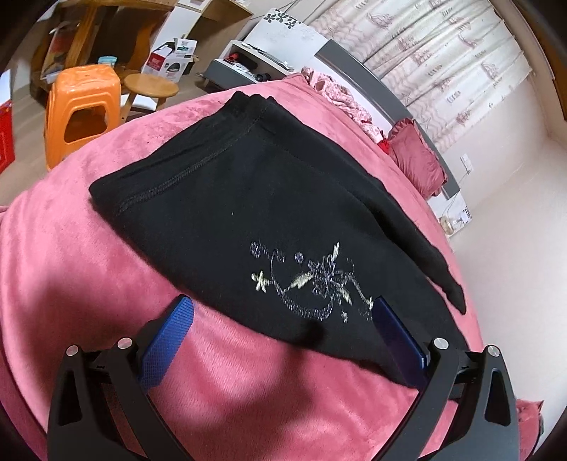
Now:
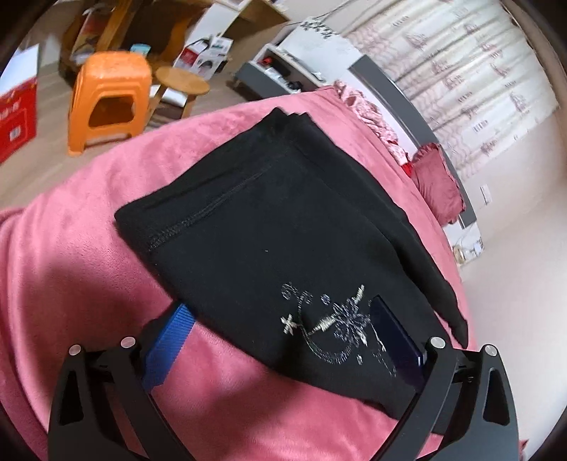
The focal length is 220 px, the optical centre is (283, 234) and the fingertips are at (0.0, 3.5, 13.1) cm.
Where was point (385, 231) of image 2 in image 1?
[360, 196]
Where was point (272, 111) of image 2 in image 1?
[233, 95]
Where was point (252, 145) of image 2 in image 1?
[216, 126]
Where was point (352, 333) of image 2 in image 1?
[332, 290]
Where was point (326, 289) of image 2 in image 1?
[299, 248]
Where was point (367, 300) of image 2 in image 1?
[345, 258]
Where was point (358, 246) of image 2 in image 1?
[332, 209]
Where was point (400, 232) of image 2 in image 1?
[378, 197]
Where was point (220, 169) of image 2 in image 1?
[186, 146]
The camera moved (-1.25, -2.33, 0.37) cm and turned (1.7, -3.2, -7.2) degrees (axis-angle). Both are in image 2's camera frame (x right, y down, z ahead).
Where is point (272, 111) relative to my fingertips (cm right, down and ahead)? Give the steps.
In image 1: (233, 95)
Lens distortion: too large to triangulate
Estimated depth ≈ 21.9 cm
Right of the camera ≈ -1.2 cm
Down from the camera ≈ -13.8 cm
Offset = (right, down, depth) − fingertips = (-1.2, -13.8, 21.9) − (0.0, 3.5, 13.1) = (-1.2, -17.3, 8.8) cm
Between the fingers? no
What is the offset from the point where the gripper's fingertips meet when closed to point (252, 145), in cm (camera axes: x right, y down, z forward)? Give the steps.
In image 1: (216, 126)
Lens distortion: too large to triangulate
Estimated depth ≈ 17.5 cm
Right of the camera ≈ -2.7 cm
Down from the camera ≈ -7.6 cm
Offset = (right, down, depth) − fingertips = (-2.7, -7.6, 17.5) − (0.0, 3.5, 13.1) = (-2.7, -11.1, 4.4) cm
Between the fingers? no
